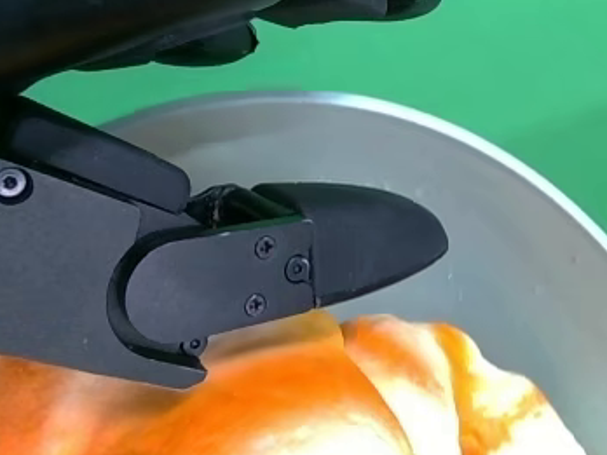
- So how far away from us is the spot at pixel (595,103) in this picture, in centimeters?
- Close to 30.7 cm.
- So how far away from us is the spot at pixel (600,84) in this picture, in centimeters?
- Close to 31.2 cm.
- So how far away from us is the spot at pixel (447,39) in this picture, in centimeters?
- Close to 28.8 cm.
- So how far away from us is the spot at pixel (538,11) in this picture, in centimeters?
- Close to 31.3 cm.
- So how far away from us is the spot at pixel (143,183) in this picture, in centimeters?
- Close to 11.5 cm.
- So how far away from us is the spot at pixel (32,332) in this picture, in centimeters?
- Close to 10.3 cm.
